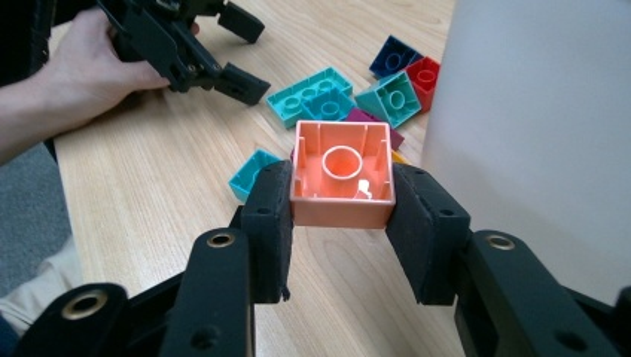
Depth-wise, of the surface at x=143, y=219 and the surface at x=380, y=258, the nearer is the surface at x=380, y=258.
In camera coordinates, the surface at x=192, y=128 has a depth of twenty-seven centimetres.
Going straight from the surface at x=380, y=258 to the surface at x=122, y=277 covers sixteen centimetres.
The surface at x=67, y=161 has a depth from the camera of twenty-six centimetres.
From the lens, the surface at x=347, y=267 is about nineteen centimetres away.
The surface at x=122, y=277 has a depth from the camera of twenty centimetres.
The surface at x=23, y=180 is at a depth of one hundred twelve centimetres.
